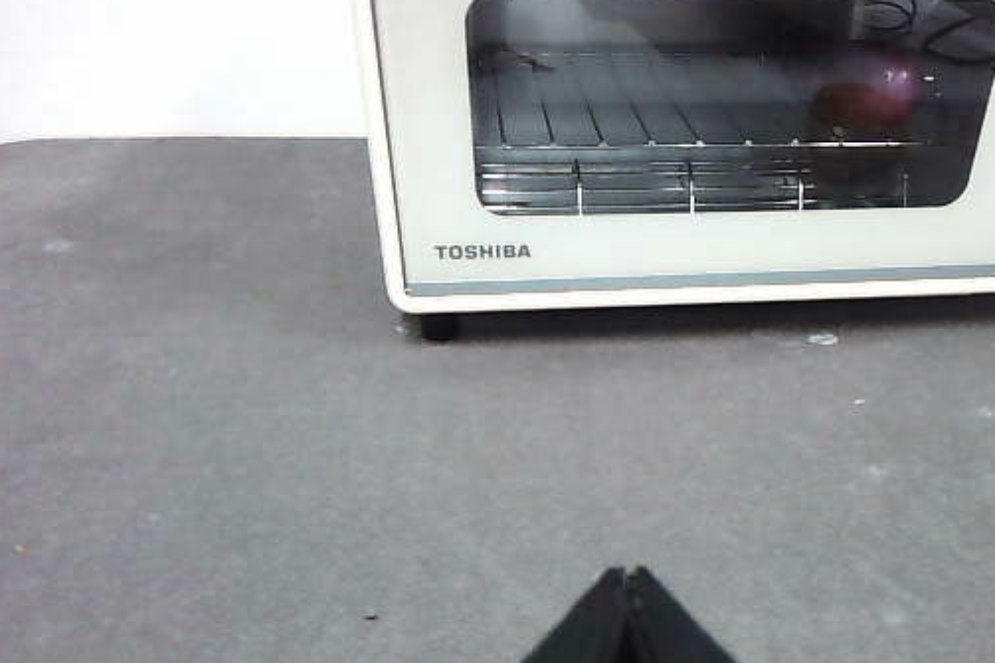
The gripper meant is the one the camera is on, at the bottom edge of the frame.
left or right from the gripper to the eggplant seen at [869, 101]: Right.
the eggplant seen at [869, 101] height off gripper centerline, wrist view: Up by 6.2 cm.
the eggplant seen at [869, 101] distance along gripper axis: 30.0 cm.
